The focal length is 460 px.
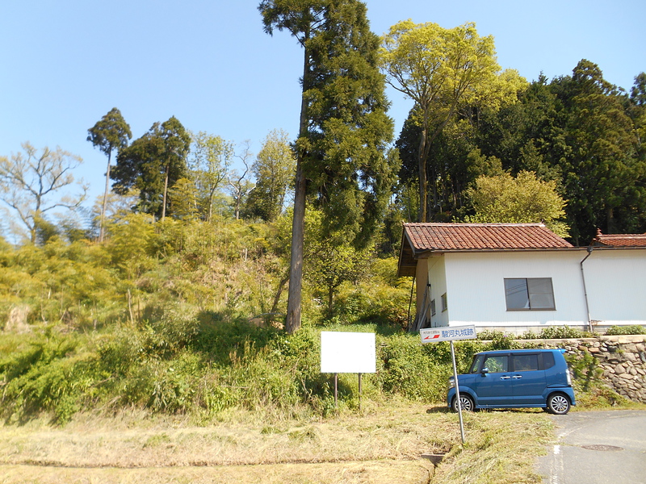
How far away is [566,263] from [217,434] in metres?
13.7

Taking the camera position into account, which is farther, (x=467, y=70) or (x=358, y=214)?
(x=467, y=70)

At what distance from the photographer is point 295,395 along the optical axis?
43.5 feet

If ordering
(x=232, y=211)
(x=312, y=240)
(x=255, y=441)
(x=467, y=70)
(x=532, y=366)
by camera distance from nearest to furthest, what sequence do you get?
(x=255, y=441) → (x=532, y=366) → (x=312, y=240) → (x=467, y=70) → (x=232, y=211)

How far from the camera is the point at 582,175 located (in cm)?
3469

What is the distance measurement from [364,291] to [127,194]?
75.1 feet

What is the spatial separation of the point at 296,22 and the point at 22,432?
16.0 meters

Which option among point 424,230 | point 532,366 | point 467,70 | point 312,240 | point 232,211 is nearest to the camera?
point 532,366

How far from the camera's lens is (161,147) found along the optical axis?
140ft

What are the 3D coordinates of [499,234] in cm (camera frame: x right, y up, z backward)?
(721, 31, -1873)

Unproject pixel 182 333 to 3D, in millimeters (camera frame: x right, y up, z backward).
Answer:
(-4643, -3038, -15203)

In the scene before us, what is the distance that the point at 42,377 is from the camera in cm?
1372

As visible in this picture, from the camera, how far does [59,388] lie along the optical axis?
13.6m

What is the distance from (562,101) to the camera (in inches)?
1537

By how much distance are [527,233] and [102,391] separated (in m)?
16.5

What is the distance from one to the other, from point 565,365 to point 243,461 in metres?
8.70

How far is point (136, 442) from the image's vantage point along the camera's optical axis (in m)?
10.7

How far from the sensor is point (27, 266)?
1980 centimetres

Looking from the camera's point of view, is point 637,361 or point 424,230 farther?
point 424,230

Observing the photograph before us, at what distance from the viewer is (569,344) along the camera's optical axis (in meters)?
15.2

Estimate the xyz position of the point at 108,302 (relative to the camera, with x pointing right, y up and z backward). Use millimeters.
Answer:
(-8778, -2496, -18781)

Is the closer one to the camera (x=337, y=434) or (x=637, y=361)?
(x=337, y=434)

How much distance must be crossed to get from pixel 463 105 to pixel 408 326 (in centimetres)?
2312
